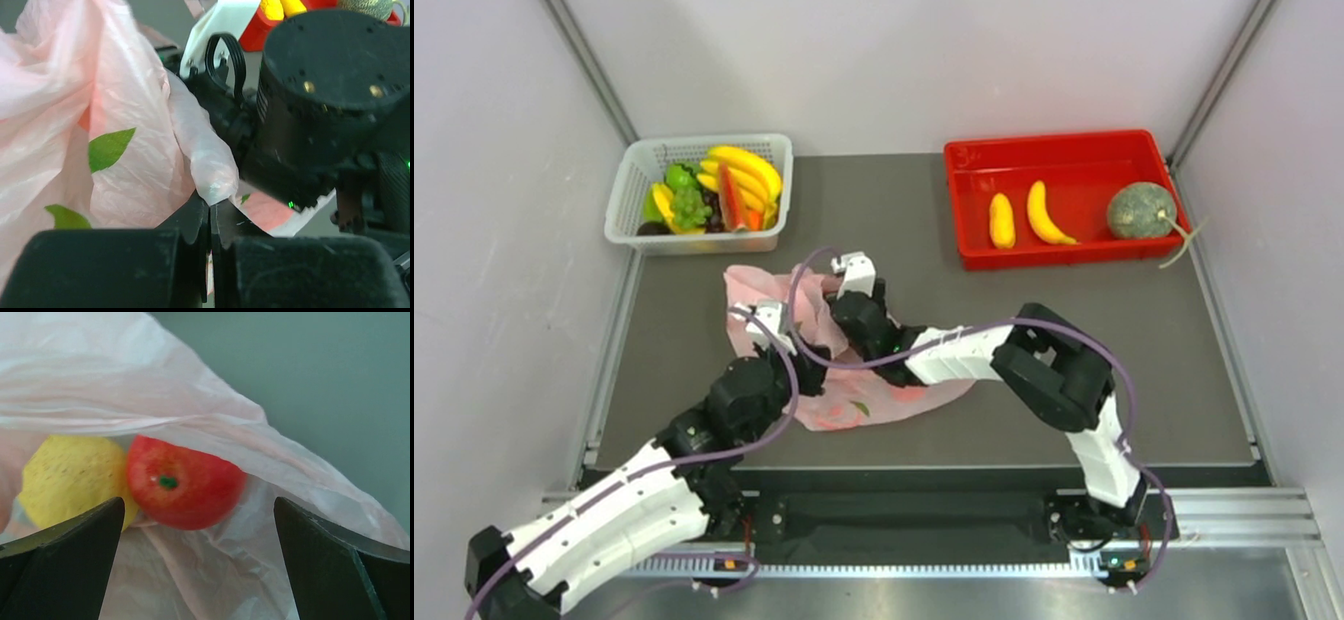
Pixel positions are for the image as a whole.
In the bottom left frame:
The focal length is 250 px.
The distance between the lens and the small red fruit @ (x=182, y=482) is 14.5 cm.
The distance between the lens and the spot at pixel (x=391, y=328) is 19.0 cm.
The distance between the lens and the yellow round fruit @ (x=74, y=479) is 14.6 cm.
